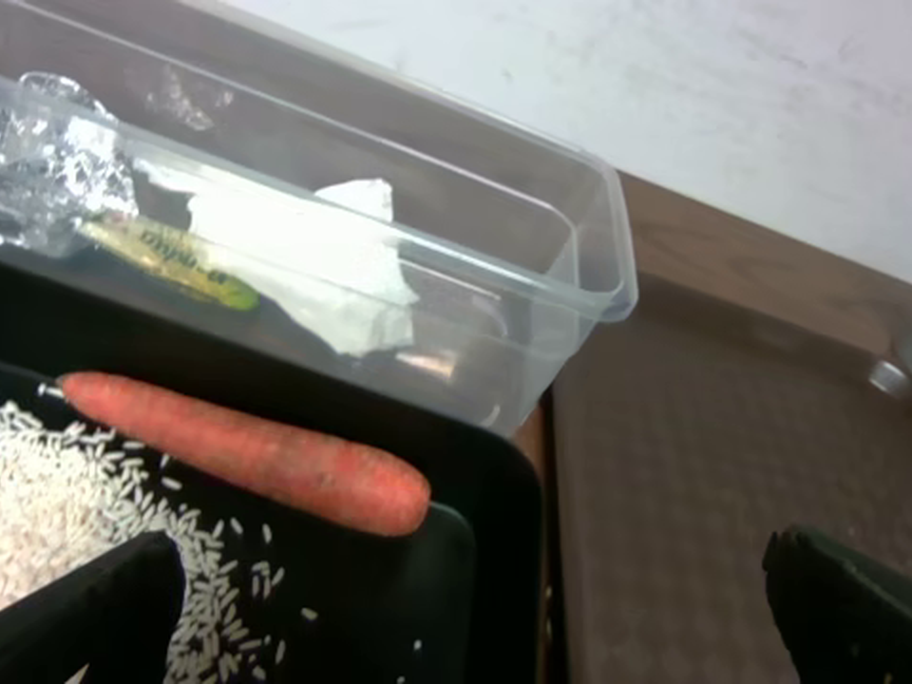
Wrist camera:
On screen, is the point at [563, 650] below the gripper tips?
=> Yes.
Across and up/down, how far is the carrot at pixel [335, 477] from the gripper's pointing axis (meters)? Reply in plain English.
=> Aligning the claw with the carrot at pixel [335, 477] in the gripper frame takes 0.05 m to the left and 0.06 m down.
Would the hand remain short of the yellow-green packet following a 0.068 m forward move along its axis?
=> yes
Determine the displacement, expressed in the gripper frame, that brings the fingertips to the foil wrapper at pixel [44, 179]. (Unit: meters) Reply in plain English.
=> The move that takes the tool tip to the foil wrapper at pixel [44, 179], in its own frame, is 0.15 m to the left, 0.03 m up and 0.14 m forward.
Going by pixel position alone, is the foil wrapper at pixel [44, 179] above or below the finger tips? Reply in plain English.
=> The foil wrapper at pixel [44, 179] appears above the finger tips in the picture.
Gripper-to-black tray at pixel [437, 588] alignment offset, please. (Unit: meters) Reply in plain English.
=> To face the black tray head-on, the hand should translate 0.01 m to the left and 0.10 m down.
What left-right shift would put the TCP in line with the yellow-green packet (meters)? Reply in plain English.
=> In the left-right direction, the yellow-green packet is displaced from the claw by 0.12 m to the left.
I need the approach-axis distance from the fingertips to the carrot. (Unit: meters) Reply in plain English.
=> Measured along the approach axis, the fingertips are short of the carrot by 0.10 m.
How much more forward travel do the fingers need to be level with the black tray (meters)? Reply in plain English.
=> In the pointing direction, the distance still to close between the jaws and the black tray is 0.09 m.
